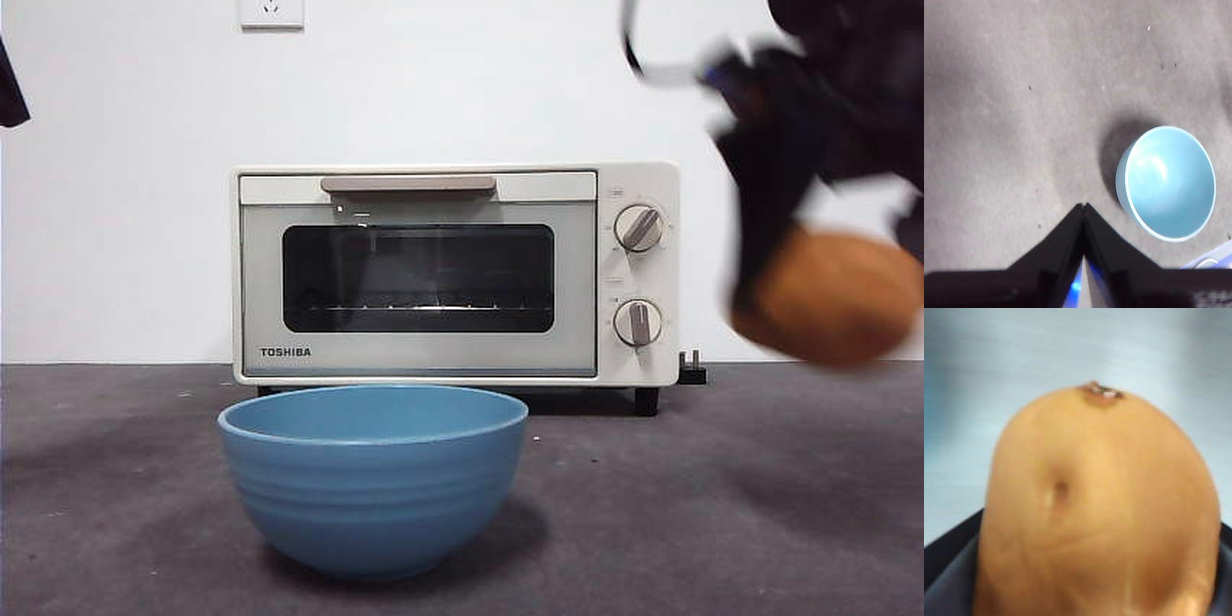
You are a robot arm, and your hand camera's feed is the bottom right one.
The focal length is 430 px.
The potato @ (1096,532) lies at roughly 8 cm from the camera.
Checking point (1154,589) against point (976,385), the farther from the camera turns out to be point (976,385).
From where the picture was taken, point (1149,527) is about 9 cm away.
From where the picture was taken, point (1087,608) is about 8 cm away.
In this photo, of point (996,588) and point (951,334), the more distant one is point (951,334).
In camera coordinates, point (1114,513) has a depth of 9 cm.
